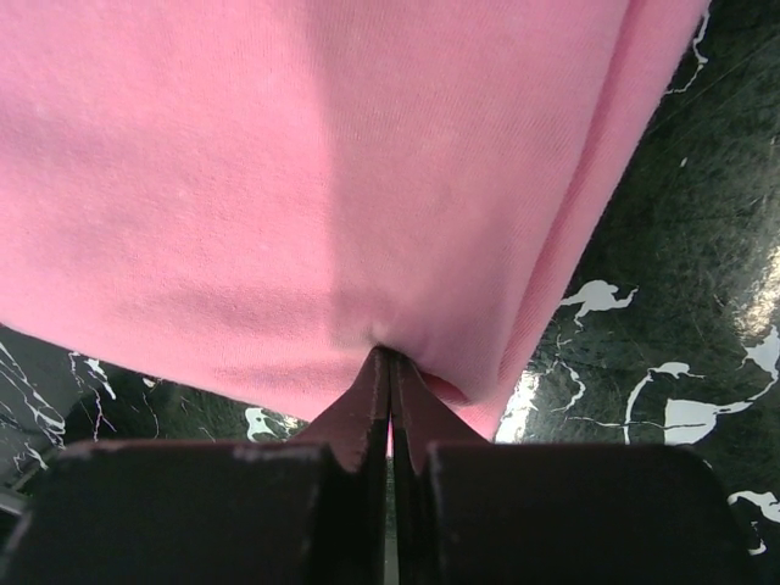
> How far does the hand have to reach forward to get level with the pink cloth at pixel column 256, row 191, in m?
0.02m
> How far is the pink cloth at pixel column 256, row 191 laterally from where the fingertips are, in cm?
left 3cm
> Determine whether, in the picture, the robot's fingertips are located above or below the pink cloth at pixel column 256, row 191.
below
